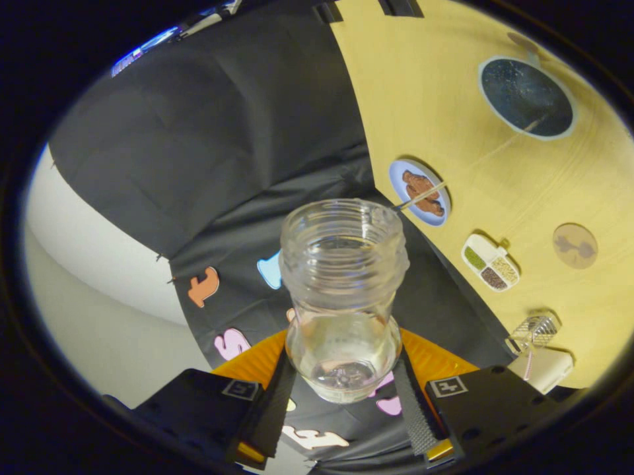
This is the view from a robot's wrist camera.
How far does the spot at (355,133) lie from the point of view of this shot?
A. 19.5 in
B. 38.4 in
B
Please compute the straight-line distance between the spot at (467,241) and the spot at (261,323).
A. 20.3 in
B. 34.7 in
B
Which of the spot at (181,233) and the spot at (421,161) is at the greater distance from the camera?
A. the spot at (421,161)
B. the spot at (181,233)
B
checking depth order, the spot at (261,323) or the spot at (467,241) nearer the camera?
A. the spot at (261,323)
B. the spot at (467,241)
B
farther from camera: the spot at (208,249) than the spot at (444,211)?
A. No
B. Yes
B
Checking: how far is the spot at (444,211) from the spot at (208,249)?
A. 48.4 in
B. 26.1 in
A
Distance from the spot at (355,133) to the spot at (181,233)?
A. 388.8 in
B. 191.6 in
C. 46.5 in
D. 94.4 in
C
